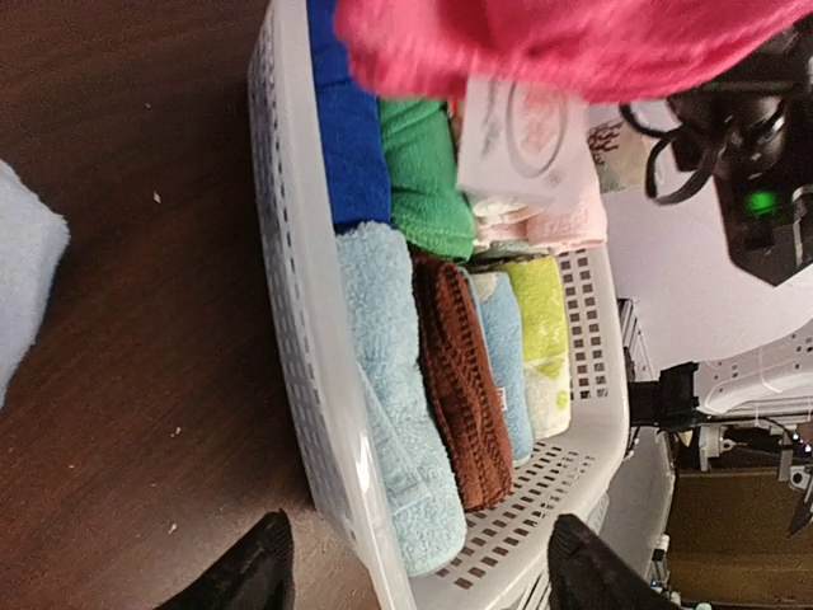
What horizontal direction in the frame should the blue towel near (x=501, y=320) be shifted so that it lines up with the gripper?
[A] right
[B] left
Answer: B
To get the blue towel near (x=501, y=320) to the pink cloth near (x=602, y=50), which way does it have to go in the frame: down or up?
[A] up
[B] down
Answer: A
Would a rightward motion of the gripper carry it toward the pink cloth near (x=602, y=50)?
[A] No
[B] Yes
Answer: B
